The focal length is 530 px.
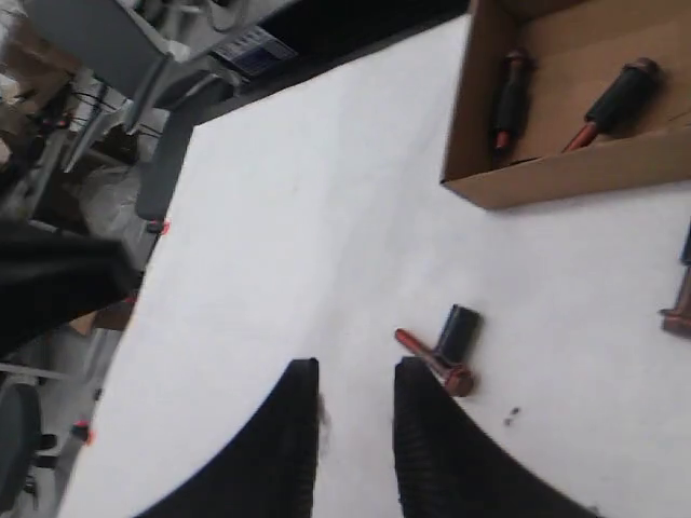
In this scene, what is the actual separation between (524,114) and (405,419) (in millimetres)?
299

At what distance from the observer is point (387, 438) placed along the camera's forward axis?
14.08 inches

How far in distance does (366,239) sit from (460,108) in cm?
14.3

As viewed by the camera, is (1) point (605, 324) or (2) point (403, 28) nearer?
(1) point (605, 324)

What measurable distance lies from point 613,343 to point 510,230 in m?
0.095

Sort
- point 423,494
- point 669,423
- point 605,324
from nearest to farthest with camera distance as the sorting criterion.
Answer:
point 423,494 < point 669,423 < point 605,324

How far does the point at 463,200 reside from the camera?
38.1 centimetres

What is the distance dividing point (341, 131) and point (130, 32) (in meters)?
1.205

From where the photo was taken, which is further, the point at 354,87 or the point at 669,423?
the point at 354,87

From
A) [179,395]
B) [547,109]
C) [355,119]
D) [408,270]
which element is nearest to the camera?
[547,109]

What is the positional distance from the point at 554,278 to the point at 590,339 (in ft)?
0.133

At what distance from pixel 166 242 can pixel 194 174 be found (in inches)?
4.02

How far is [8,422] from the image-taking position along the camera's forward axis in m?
2.048

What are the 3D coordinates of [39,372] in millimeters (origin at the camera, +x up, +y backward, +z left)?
(-676, -2630, 1535)

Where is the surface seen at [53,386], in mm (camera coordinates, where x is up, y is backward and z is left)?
(-836, -2953, 1646)

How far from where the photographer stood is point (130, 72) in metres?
1.609

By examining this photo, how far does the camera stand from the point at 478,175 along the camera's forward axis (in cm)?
31.5

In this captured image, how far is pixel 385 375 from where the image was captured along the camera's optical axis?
0.376 metres

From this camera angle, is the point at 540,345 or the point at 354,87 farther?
the point at 354,87

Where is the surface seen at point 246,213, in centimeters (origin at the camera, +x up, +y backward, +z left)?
(2.5, -60.2, 12.0)

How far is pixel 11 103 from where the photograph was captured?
1.998 m

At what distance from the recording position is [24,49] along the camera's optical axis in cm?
195.2

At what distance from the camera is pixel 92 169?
2462mm
